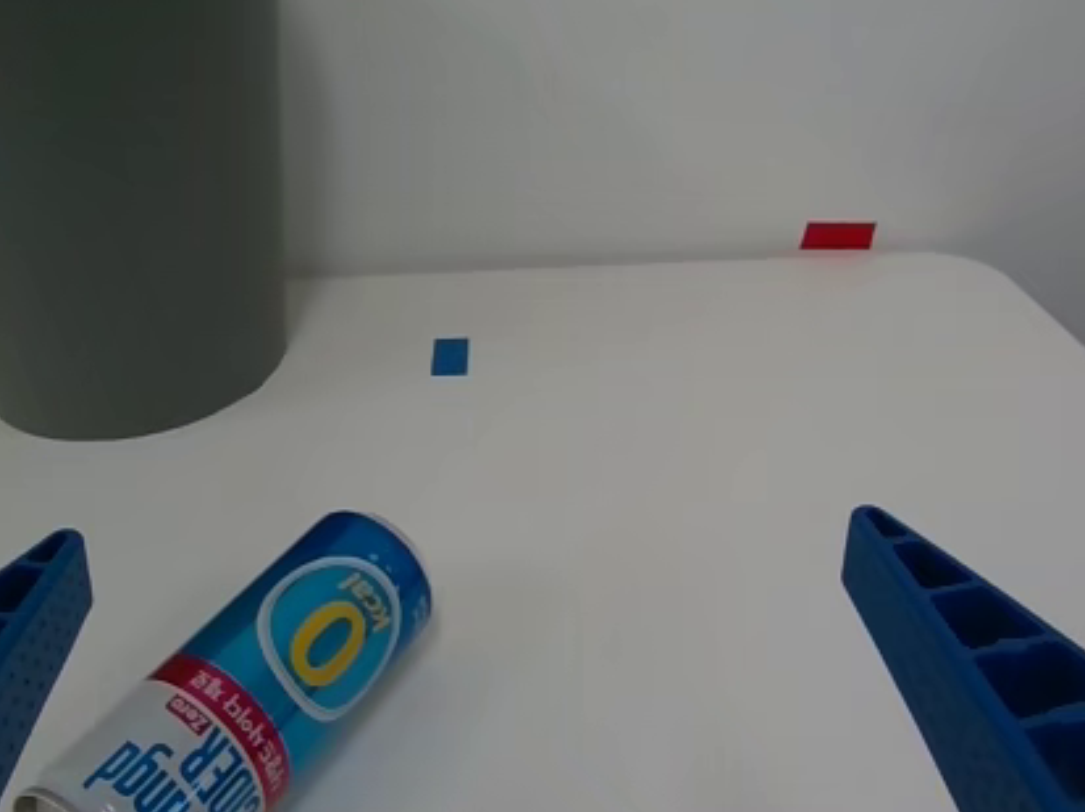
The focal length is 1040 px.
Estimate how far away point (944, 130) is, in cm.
61.8
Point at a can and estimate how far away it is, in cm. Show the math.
Location: (237, 737)
Edges: (168, 657), (299, 787)
Span in the image = sqrt((299 - 168)^2 + (787 - 657)^2) = 185 px
True span ≈ 5.5 cm
Distance from the camera = focal length * true span / span in the image = 1040 * 5.5 / 185 = 30.9 cm
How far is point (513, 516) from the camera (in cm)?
43.3
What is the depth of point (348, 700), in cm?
31.8
